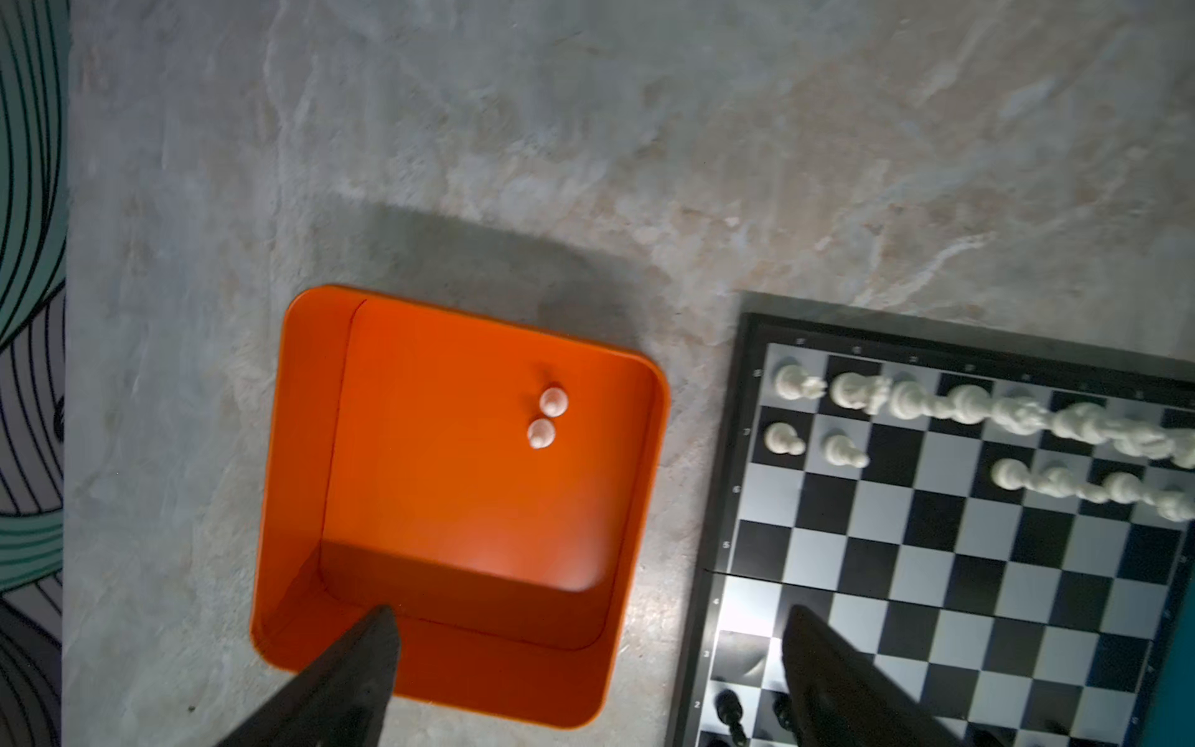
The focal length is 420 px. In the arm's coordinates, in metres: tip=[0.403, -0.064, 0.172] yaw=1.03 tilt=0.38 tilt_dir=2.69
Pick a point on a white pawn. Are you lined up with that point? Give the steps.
White pawn: at (782, 439)
Where the gripper would land: (594, 450)
Gap right in the image ≈ 0.103 m
Gap up in the image ≈ 0.012 m
Image right, in the arm's axes = (cos(yaw), sin(yaw)) = (cos(1.03), sin(1.03)) = (0.515, 0.857)
Image up, in the arm's axes = (-sin(yaw), cos(yaw)) = (-0.857, 0.515)
Move = gap right × image right + gap up × image up = 0.103 × (0.515, 0.857) + 0.012 × (-0.857, 0.515) = (0.043, 0.094) m
Target = tip + move = (0.403, -0.064) + (0.043, 0.094) = (0.446, 0.030) m
Distance to move = √(0.043² + 0.094²) = 0.103 m
Lined up (within 0.02 m)? 0.103 ≥ 0.02, so no
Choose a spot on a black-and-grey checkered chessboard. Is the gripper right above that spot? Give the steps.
Black-and-grey checkered chessboard: at (1006, 597)
Where the gripper would land: (594, 450)
Gap right in the image ≈ 0.242 m
Gap up in the image ≈ -0.079 m
Image right, in the arm's axes = (cos(yaw), sin(yaw)) = (cos(1.03), sin(1.03)) = (0.515, 0.857)
Image up, in the arm's axes = (-sin(yaw), cos(yaw)) = (-0.857, 0.515)
Move = gap right × image right + gap up × image up = 0.242 × (0.515, 0.857) + (-0.079) × (-0.857, 0.515) = (0.192, 0.167) m
Target = tip + move = (0.403, -0.064) + (0.192, 0.167) = (0.595, 0.103) m
Distance to move = √(0.192² + 0.167²) = 0.254 m
Lined up (within 0.02 m)? 0.254 ≥ 0.02, so no
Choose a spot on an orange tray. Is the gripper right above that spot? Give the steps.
Orange tray: at (421, 515)
Where the gripper would land: (594, 450)
Gap right in the image ≈ -0.106 m
Gap up in the image ≈ -0.038 m
Image right, in the arm's axes = (cos(yaw), sin(yaw)) = (cos(1.03), sin(1.03)) = (0.515, 0.857)
Image up, in the arm's axes = (-sin(yaw), cos(yaw)) = (-0.857, 0.515)
Move = gap right × image right + gap up × image up = -0.106 × (0.515, 0.857) + (-0.038) × (-0.857, 0.515) = (-0.022, -0.110) m
Target = tip + move = (0.403, -0.064) + (-0.022, -0.110) = (0.381, -0.174) m
Distance to move = √((-0.022)² + (-0.110)²) = 0.112 m
Lined up (within 0.02 m)? 0.112 ≥ 0.02, so no
